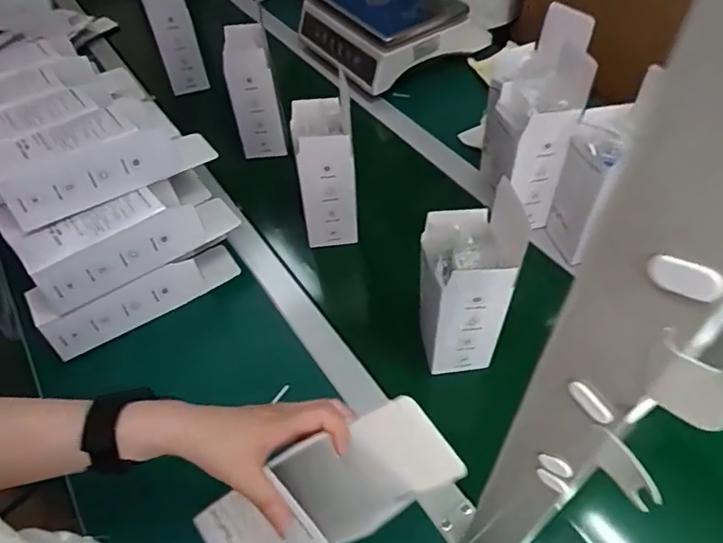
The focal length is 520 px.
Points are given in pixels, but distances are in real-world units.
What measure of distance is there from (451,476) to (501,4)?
107.6 centimetres

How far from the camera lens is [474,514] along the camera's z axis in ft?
1.67

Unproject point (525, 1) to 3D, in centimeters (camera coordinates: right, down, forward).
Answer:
(34.8, -57.4, 110.8)

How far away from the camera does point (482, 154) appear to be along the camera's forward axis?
821 mm

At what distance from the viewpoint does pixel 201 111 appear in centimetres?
103.9

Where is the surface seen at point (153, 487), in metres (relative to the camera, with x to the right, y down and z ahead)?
(-0.213, 0.221, 0.534)

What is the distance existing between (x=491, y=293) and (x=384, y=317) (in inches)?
13.63

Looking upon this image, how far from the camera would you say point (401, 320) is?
820 millimetres

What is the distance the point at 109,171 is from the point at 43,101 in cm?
14.1

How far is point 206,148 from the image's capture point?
0.70 meters

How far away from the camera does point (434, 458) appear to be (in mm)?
370

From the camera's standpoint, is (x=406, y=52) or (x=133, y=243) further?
(x=406, y=52)

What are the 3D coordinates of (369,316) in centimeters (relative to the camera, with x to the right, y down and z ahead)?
(1.2, 7.5, 86.2)

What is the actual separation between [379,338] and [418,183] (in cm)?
35.1

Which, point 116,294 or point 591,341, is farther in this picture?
point 116,294

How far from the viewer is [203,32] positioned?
53.58 inches

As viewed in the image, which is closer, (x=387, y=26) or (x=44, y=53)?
(x=44, y=53)

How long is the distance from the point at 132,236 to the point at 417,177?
0.58 meters

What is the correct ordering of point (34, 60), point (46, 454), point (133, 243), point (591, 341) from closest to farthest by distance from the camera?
point (591, 341) < point (46, 454) < point (133, 243) < point (34, 60)

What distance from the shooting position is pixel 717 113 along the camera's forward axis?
111 millimetres

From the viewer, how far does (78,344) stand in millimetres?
644

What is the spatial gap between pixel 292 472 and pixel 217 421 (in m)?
0.11

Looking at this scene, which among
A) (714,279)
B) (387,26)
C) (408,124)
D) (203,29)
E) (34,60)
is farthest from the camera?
(203,29)
